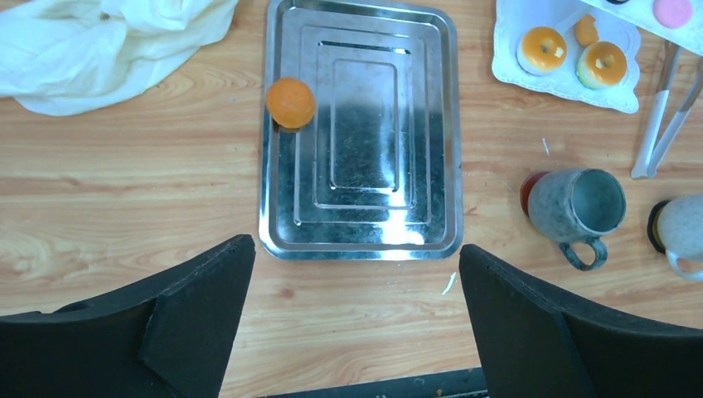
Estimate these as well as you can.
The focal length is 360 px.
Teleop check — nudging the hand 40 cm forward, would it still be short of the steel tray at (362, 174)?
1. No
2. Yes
1. No
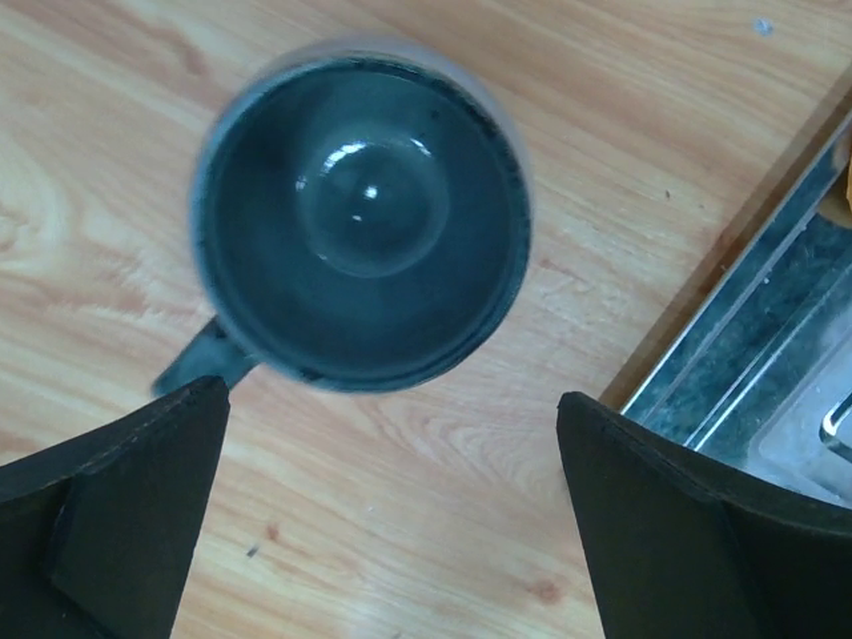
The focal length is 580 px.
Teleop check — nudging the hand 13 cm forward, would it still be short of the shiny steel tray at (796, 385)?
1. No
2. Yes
1. No
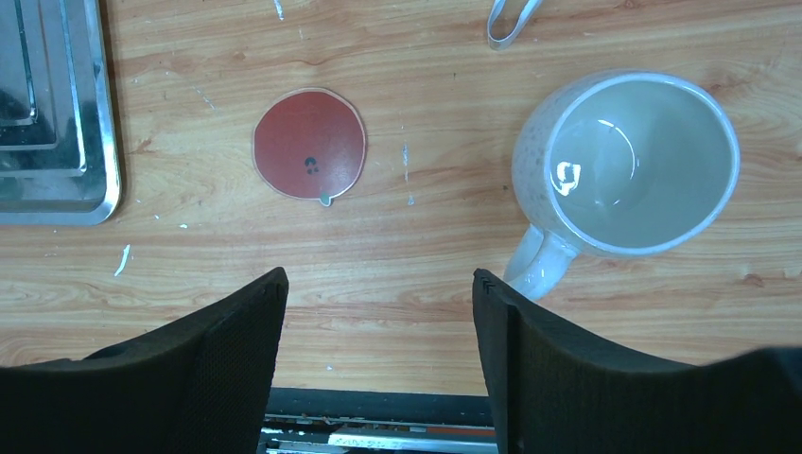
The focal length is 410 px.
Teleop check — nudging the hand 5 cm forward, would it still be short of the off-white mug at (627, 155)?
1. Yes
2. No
1. Yes
